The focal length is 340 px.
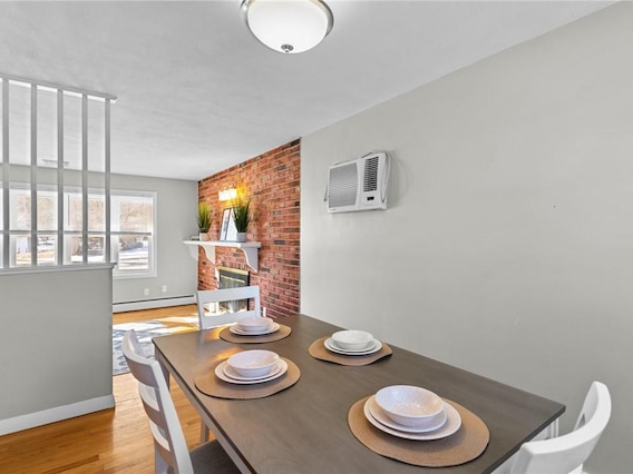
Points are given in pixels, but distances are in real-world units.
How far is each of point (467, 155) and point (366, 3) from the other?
97 centimetres

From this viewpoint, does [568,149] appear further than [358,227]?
No

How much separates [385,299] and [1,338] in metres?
2.44

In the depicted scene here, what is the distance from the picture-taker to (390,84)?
213cm

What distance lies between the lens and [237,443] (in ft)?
2.74

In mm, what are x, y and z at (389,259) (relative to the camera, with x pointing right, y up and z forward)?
(523, -162, 2385)

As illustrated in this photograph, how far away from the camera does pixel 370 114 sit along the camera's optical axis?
254 cm

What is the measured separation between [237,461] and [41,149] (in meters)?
4.36

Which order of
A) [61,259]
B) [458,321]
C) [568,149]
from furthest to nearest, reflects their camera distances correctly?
[61,259] → [458,321] → [568,149]

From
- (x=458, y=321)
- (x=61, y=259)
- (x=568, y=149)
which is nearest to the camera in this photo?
(x=568, y=149)

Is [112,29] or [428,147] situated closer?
[112,29]

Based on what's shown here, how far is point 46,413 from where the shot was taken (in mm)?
2217

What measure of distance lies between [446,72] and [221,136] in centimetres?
218

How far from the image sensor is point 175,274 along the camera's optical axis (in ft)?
18.9

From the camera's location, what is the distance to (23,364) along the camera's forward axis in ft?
7.12

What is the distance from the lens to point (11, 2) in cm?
146

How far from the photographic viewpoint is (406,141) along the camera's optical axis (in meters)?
2.27

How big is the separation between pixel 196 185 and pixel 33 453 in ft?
15.0

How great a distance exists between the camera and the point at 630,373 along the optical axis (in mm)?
1331

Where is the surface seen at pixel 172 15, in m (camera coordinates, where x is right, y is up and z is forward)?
(-0.63, 0.98, 1.50)

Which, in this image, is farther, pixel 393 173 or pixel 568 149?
pixel 393 173

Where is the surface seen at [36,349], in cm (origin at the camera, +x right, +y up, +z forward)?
(-178, -72, 220)

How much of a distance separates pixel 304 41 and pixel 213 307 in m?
4.73
